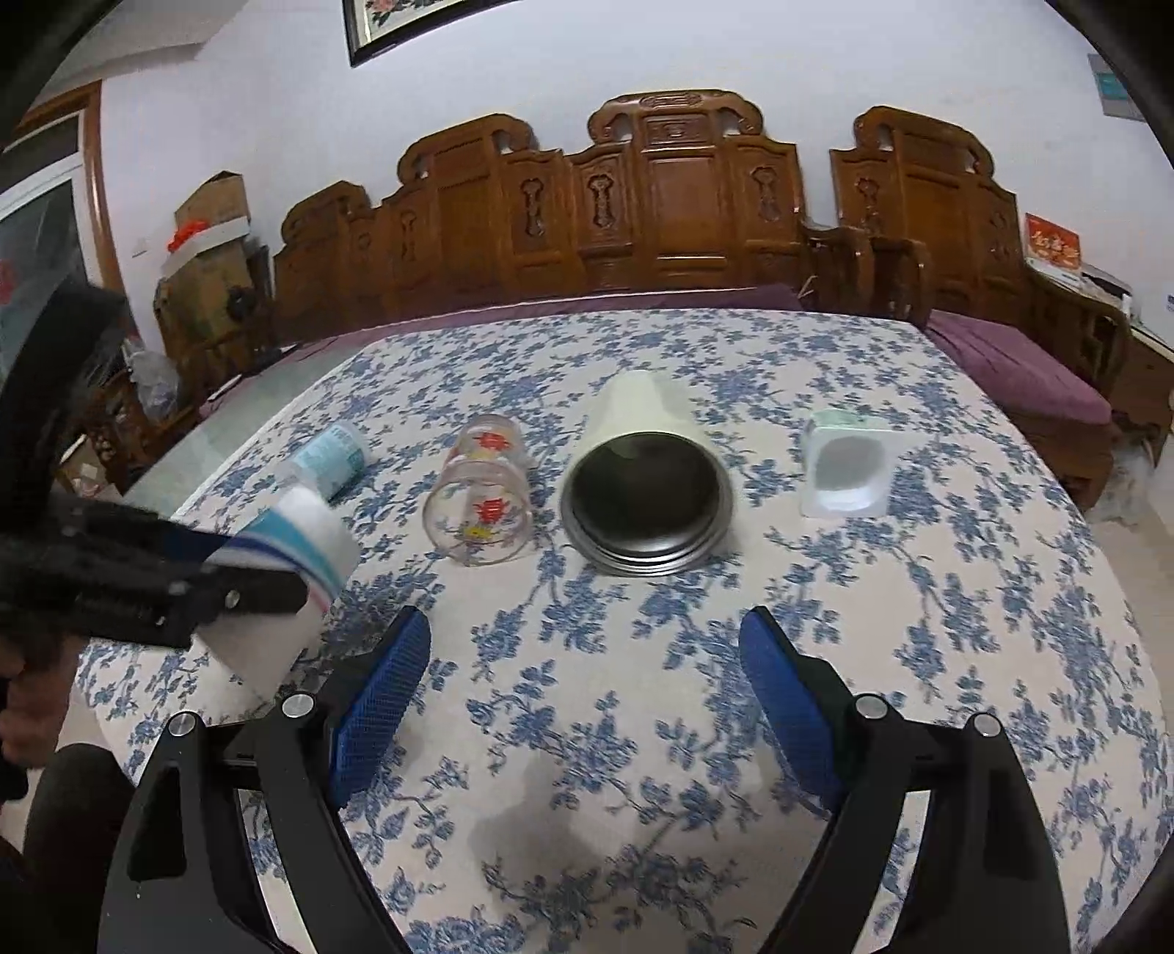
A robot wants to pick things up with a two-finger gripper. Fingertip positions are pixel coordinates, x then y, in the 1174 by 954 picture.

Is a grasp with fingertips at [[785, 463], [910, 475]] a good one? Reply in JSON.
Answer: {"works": true}

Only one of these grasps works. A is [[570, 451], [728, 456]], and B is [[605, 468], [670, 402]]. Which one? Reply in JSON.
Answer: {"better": "A", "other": "too_narrow"}

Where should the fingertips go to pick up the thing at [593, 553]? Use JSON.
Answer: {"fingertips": [[572, 444], [715, 428]]}

